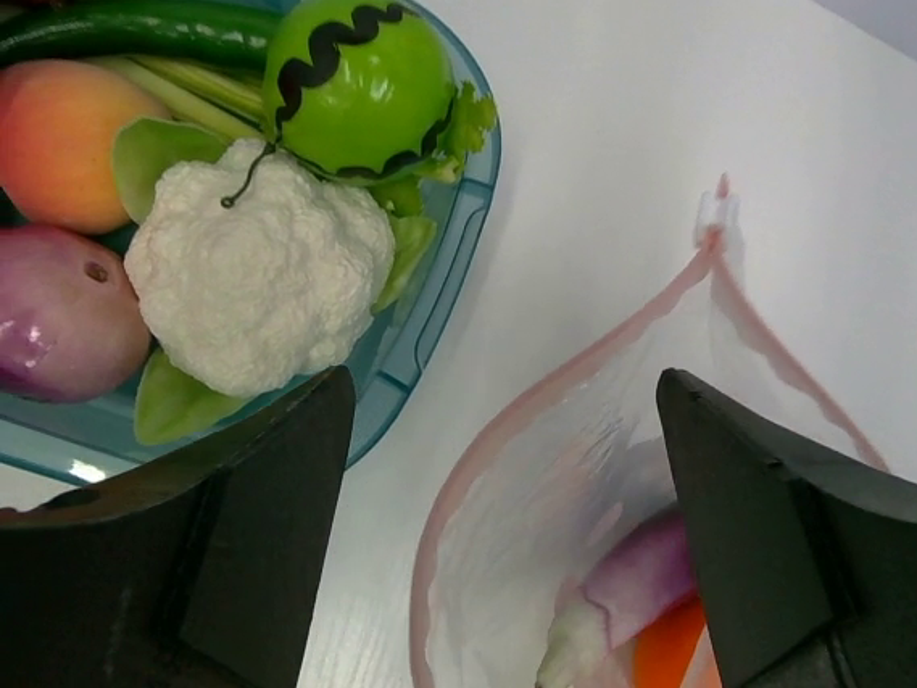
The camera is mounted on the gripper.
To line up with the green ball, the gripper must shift left.
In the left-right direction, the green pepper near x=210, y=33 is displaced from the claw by 0.144 m to the left.
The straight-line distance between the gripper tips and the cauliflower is 0.147 m.
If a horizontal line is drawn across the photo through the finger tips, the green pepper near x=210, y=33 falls above it.
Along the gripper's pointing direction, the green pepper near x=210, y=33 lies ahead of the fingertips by 0.206 m.
